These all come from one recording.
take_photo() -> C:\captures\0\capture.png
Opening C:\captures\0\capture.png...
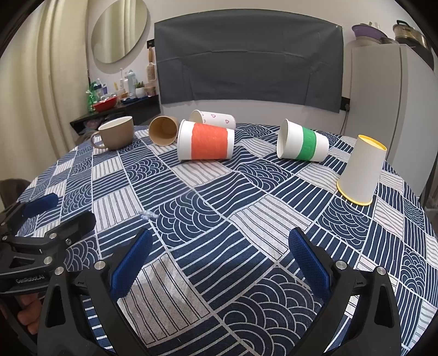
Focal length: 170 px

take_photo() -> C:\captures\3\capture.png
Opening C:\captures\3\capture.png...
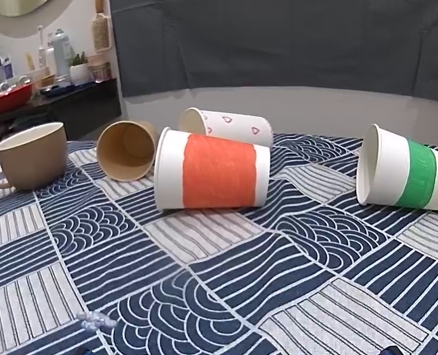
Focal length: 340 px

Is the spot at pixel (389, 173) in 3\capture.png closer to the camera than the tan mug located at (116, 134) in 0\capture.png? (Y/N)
Y

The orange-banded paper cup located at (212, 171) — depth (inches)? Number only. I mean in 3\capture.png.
10.6

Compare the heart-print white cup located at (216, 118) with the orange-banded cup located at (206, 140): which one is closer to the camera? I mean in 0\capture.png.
orange-banded cup

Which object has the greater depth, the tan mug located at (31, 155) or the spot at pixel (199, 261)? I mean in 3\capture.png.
tan mug located at (31, 155)

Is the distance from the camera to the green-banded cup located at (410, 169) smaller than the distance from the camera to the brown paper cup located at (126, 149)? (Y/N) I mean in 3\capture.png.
Y

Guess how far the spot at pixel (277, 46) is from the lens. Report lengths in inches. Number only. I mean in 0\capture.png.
25.8

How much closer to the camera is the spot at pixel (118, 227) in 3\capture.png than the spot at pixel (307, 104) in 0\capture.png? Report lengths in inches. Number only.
20.7

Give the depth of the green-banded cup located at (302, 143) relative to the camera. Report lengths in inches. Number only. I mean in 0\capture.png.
10.1

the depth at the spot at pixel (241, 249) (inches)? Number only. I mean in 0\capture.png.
6.0

